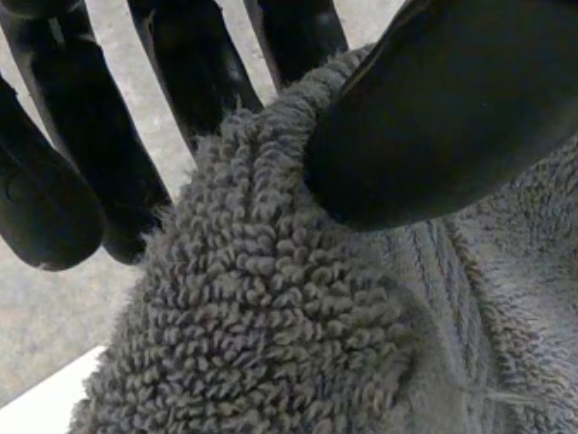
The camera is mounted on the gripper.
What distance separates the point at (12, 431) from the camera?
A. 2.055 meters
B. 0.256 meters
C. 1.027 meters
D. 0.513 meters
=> D
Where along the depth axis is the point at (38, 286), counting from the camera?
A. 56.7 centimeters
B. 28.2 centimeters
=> A
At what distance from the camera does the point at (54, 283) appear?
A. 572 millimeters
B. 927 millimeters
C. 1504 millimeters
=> A
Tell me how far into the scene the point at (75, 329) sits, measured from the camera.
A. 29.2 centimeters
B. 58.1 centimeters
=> B
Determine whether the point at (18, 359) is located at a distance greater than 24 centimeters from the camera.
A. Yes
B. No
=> A
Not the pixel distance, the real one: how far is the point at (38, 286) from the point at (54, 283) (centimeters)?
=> 1.3 centimeters.
